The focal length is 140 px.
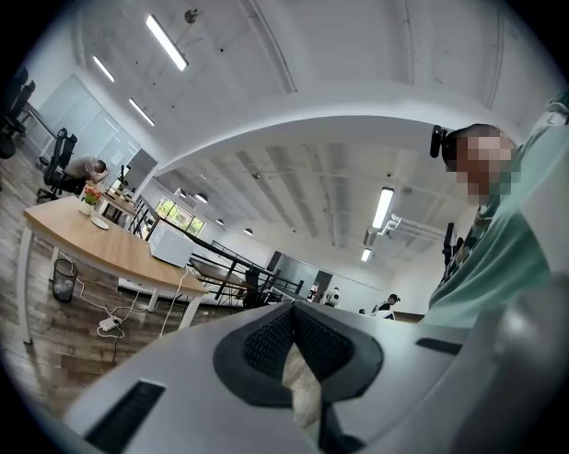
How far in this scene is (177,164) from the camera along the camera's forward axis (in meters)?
2.85

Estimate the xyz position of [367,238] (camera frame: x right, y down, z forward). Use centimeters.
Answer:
(206.0, 27.8, 311.4)

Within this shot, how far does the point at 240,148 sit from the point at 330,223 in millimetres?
3788

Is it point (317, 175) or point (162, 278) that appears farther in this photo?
point (317, 175)

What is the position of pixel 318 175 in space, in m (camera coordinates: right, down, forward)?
(0.733, -1.129, 2.910)

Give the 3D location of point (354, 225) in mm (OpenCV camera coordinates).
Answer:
(2258, -53, 4162)

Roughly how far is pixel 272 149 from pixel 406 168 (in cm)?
286.5

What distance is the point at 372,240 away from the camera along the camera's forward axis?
3.12 m

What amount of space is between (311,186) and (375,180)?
5.922 ft

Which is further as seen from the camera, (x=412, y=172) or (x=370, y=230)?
(x=370, y=230)

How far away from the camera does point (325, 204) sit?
3693mm

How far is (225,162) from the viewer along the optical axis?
15.595 ft

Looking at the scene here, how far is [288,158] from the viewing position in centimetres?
331.6

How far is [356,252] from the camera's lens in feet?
18.48

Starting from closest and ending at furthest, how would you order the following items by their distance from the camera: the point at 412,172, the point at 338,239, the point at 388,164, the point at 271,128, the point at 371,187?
the point at 271,128 < the point at 412,172 < the point at 388,164 < the point at 371,187 < the point at 338,239

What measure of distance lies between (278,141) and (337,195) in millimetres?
2655

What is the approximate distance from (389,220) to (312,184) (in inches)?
86.36

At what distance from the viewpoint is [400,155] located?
1646mm

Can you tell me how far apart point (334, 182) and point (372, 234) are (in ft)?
4.97

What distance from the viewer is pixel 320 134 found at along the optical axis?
3.058ft

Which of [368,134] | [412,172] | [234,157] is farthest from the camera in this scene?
[234,157]

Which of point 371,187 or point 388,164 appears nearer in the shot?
point 388,164

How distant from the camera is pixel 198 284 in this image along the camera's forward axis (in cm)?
95.9
